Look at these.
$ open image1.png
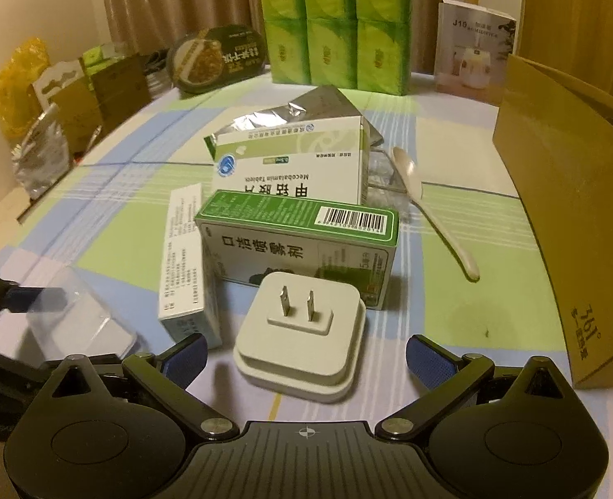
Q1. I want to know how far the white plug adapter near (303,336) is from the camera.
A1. 14.5 cm

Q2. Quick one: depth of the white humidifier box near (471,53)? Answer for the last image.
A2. 39.9 cm

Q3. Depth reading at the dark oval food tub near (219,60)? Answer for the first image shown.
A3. 50.3 cm

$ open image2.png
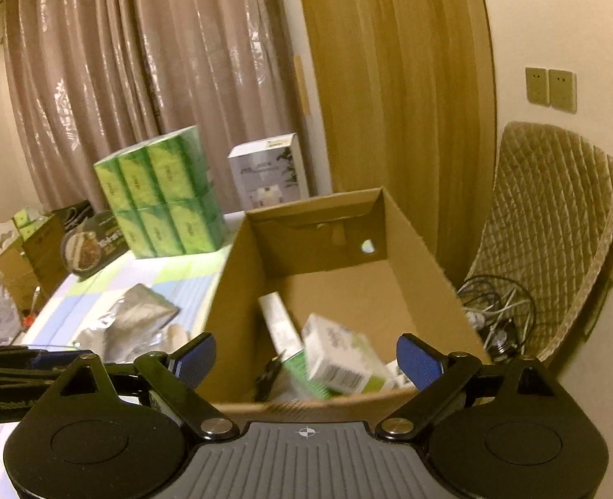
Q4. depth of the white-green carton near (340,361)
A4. 24.6 cm

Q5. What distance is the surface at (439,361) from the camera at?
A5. 8.9 cm

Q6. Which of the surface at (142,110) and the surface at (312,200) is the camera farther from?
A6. the surface at (142,110)

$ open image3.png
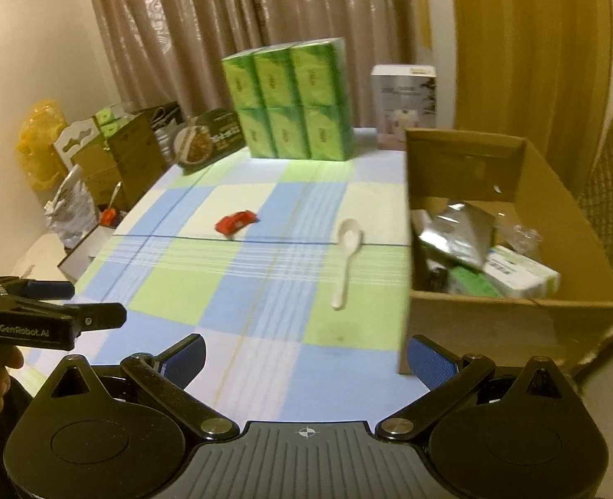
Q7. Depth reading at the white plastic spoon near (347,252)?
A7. 44.3 cm

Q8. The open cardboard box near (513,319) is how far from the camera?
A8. 19.7 cm

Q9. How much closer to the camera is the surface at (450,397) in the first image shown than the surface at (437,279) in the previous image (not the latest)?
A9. 19.2 cm

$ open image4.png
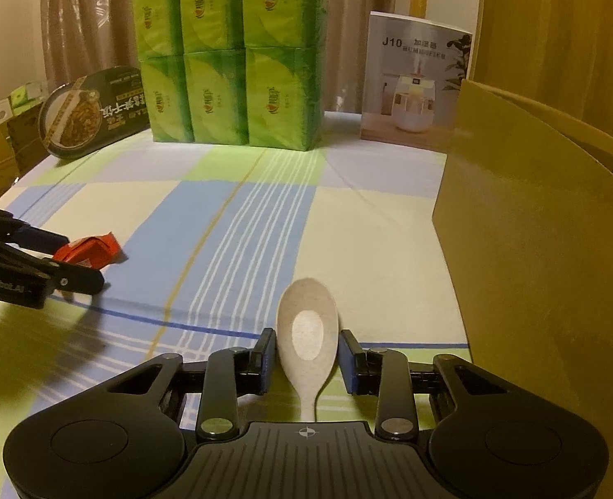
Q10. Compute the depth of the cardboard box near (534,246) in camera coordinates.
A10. 10.3 cm

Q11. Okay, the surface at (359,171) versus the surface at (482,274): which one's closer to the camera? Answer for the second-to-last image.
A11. the surface at (482,274)

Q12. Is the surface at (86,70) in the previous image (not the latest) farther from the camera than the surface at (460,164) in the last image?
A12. yes

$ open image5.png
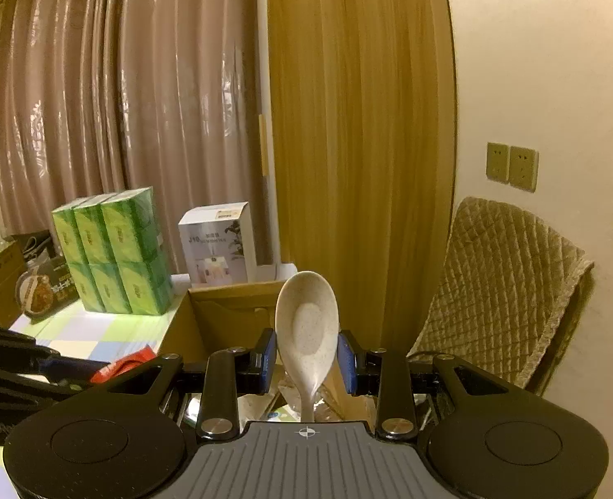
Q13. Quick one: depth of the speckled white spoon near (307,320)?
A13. 14.8 cm

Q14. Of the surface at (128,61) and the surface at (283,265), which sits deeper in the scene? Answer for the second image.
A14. the surface at (128,61)

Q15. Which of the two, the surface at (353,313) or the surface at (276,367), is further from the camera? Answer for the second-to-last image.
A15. the surface at (353,313)

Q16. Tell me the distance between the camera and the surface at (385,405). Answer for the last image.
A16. 6.3 cm

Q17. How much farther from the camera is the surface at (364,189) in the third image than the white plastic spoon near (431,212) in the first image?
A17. 31.7 cm

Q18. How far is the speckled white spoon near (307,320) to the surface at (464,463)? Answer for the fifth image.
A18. 11.1 cm

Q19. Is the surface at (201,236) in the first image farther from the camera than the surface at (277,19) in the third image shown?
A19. no

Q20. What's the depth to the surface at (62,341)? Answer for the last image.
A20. 49.7 cm

